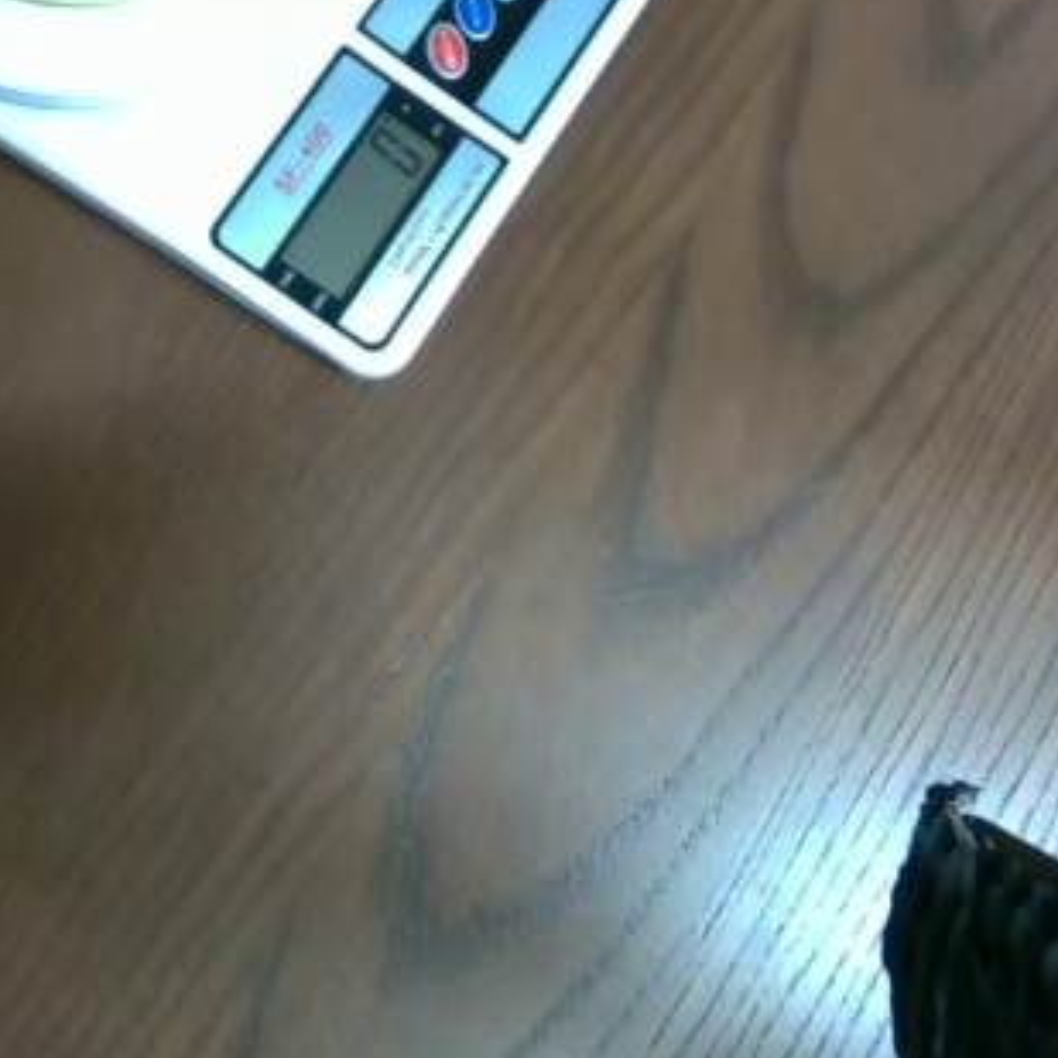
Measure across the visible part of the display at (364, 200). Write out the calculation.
Physical span ~ 5.0 cm
Edge pixels: (311, 278), (412, 132)
Apparent span = sqrt((412 - 311)**2 + (278 - 132)**2) = 178 px
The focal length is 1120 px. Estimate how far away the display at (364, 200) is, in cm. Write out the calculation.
Distance from the camera = focal length * physical span / apparent span = 1120 * 5.0 / 178 = 31.5 cm
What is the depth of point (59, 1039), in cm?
27.9
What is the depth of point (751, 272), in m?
0.322
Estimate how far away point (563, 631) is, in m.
0.302
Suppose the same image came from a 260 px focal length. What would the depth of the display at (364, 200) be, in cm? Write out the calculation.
Distance from the camera = focal length * physical span / apparent span = 260 * 5.0 / 178 = 7.3 cm
